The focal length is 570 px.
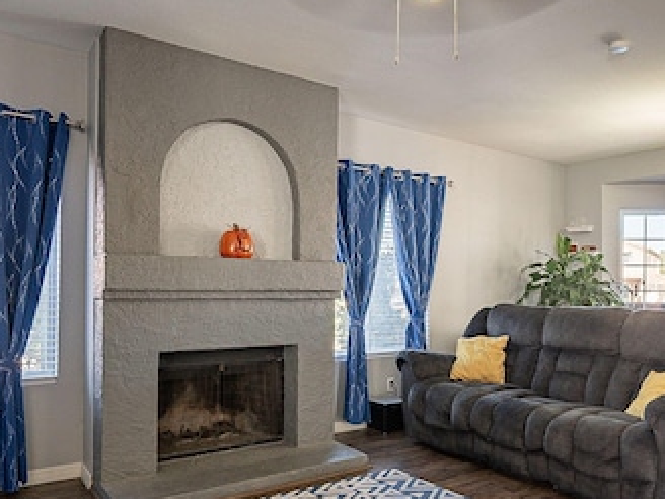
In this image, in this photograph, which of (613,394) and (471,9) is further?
(613,394)

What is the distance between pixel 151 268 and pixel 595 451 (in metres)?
2.80

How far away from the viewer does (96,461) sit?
3.45 meters

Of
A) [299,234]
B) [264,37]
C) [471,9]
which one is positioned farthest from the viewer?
[299,234]

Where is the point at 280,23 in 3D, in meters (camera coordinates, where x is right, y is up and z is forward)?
(-0.27, 1.26, 3.35)

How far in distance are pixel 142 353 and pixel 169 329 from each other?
0.21 m

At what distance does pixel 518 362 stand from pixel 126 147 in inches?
128

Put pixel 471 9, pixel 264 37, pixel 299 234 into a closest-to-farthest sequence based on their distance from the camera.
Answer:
pixel 471 9, pixel 264 37, pixel 299 234

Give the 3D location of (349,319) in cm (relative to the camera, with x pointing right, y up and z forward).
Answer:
(16, -60, 483)

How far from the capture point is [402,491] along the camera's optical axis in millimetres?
3402

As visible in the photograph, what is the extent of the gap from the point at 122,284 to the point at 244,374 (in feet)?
3.61

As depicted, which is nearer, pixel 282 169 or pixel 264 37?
pixel 264 37

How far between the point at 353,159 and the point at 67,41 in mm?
2272

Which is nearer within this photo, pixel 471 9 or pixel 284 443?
pixel 471 9

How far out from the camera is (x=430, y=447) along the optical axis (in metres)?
4.32

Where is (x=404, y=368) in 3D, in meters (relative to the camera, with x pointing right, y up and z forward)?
(0.61, -0.99, 4.64)

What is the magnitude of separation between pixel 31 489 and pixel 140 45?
2.76m

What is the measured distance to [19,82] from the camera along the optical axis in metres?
3.76

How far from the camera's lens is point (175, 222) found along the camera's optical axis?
12.6 feet

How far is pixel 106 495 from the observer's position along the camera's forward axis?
324 centimetres

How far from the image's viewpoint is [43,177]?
12.2ft

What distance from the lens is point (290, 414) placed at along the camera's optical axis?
13.4ft

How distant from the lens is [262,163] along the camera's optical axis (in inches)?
164
